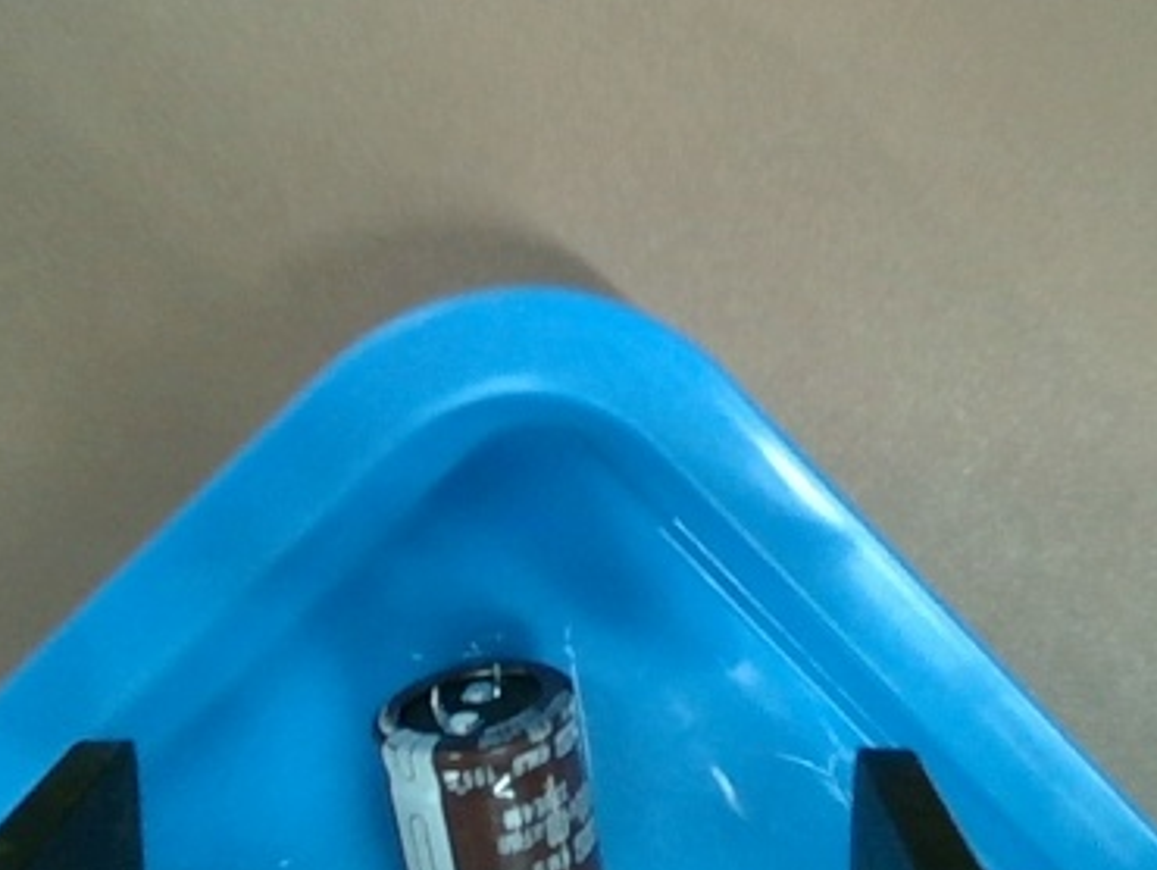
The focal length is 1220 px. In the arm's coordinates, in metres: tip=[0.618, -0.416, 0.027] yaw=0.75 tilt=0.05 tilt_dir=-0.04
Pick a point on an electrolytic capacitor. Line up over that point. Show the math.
Electrolytic capacitor: at (498, 846)
Going straight down, the gripper lands at: (498, 788)
Offset right in the image ≈ 0.000 m
Offset up in the image ≈ -0.008 m
Image right, in the arm's axes = (cos(yaw), sin(yaw)) = (cos(0.75), sin(0.75)) = (0.732, 0.682)
Image up, in the arm's axes = (-sin(yaw), cos(yaw)) = (-0.682, 0.732)
Move = offset right · image right + offset up · image up = 0.000 · (0.732, 0.682) + (-0.008) · (-0.682, 0.732) = (0.005, -0.006) m
New position = tip + move = (0.618, -0.416) + (0.005, -0.006) = (0.623, -0.422) m
Distance to move = √(0.005² + (-0.006)²) = 0.008 m
Already lined up (within 0.02 m)? 0.008 < 0.02, so yes
